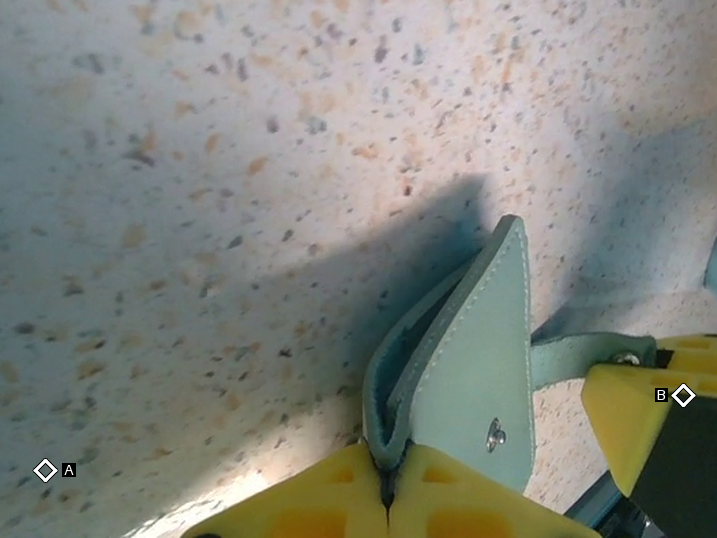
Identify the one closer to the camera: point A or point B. point A
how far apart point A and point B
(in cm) about 15.3 centimetres
